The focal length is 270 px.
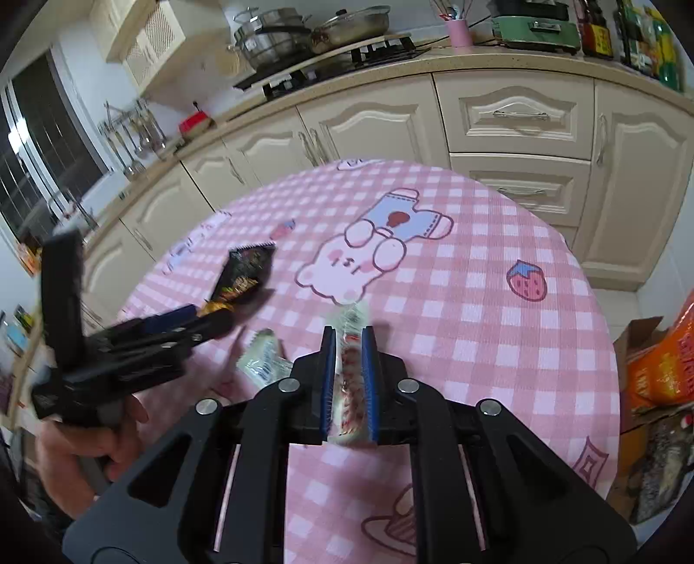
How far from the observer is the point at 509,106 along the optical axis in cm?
45.0

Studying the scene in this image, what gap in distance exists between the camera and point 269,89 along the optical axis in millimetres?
878

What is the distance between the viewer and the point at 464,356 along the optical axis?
5.00 inches

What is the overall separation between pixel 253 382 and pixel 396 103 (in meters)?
0.662

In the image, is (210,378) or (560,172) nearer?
(210,378)

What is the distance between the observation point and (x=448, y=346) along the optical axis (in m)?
0.134

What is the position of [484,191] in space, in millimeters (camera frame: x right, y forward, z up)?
(119, 209, 68)

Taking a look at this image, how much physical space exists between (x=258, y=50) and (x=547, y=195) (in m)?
1.098

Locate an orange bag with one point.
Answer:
(659,369)

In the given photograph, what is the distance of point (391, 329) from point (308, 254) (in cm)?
10.8

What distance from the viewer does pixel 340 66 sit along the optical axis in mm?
740

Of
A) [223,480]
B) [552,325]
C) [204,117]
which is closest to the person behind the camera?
[223,480]

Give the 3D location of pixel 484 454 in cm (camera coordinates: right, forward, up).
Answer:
(3.5, 5.0, -4.8)

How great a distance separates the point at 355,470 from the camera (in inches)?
4.09

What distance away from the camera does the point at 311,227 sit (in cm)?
25.9

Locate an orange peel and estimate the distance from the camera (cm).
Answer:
(215, 307), 19.2 cm

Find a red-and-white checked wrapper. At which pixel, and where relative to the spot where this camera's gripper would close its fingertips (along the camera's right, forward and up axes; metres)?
(349, 360), offset (-0.001, 0.001, -0.010)

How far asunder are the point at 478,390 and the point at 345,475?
0.078 meters

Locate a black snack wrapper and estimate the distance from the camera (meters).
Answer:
(244,269), 0.230 meters

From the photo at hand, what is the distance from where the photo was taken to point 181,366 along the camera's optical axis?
0.126 metres

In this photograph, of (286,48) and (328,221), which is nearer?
(328,221)

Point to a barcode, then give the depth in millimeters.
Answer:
(266, 362), 161 millimeters
